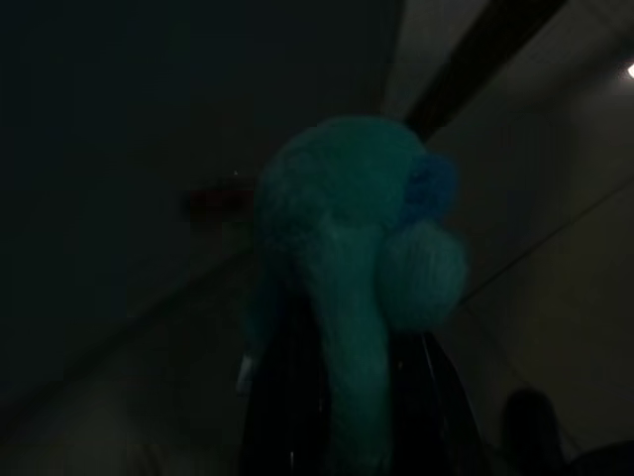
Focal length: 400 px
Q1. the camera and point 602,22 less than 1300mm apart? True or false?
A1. true

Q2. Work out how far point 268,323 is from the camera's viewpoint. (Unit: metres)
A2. 0.111m

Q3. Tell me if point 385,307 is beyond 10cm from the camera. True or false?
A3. false

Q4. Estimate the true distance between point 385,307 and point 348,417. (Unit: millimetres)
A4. 22mm

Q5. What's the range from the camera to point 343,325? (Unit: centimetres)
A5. 7.6cm

